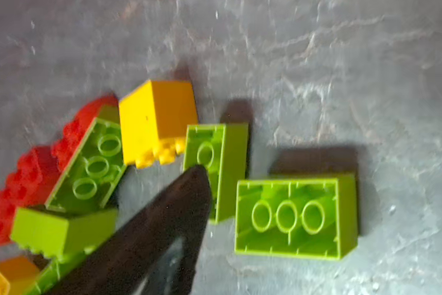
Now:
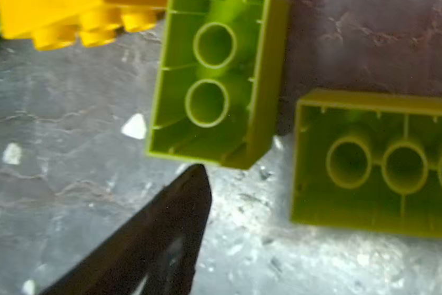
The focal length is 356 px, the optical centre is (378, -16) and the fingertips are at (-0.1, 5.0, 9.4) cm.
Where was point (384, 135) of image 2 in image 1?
[278, 199]
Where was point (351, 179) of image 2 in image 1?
[263, 226]
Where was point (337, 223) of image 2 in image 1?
[255, 251]
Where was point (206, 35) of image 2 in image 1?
[202, 151]
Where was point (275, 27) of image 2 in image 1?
[232, 142]
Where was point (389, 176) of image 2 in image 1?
[279, 223]
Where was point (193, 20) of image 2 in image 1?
[196, 144]
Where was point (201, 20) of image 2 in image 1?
[199, 144]
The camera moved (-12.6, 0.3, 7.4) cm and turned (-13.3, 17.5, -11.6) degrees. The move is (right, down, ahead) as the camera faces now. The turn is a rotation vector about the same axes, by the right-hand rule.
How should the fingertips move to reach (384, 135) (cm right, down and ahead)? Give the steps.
In image 1: (278, 199)
Lens distortion: small
With the camera's turn undone = (278, 199) rotated by (13.3, -17.5, 11.6) degrees = (127, 86)
Disparity in x = 127 − 384 = -257 px
Pixels from centre = 127 − 378 = -251 px
Depth = (focal length × move right − pixels from centre × move ahead) ÷ disparity = (356 × (-12.6) − (-251) × 7.4) ÷ (-257) = (-4485.6 − (-1857.4)) ÷ (-257) = -2628.2 ÷ (-257) = 10.2 cm
Right of the camera ≈ 0.2 cm
Down from the camera ≈ 4.1 cm
Offset = (right, down, depth) − fingertips = (0.2, 4.1, 10.2) − (-0.1, 5.0, 9.4) = (0.3, -0.9, 0.8) cm
Would the fingertips close on that exact spot? maybe
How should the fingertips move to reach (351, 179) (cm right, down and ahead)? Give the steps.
In image 1: (263, 226)
Lens distortion: small
With the camera's turn undone = (263, 226) rotated by (13.3, -17.5, 11.6) degrees = (106, 111)
Disparity in x = 106 − 351 = -245 px
Pixels from centre = 106 − 378 = -272 px
Depth = (focal length × move right − pixels from centre × move ahead) ÷ disparity = (356 × (-12.6) − (-272) × 7.4) ÷ (-245) = (-4485.6 − (-2012.8)) ÷ (-245) = -2472.8 ÷ (-245) = 10.1 cm
Right of the camera ≈ -0.8 cm
Down from the camera ≈ 5.2 cm
Offset = (right, down, depth) − fingertips = (-0.8, 5.2, 10.1) − (-0.1, 5.0, 9.4) = (-0.7, 0.2, 0.7) cm
Would the fingertips close on that exact spot? maybe
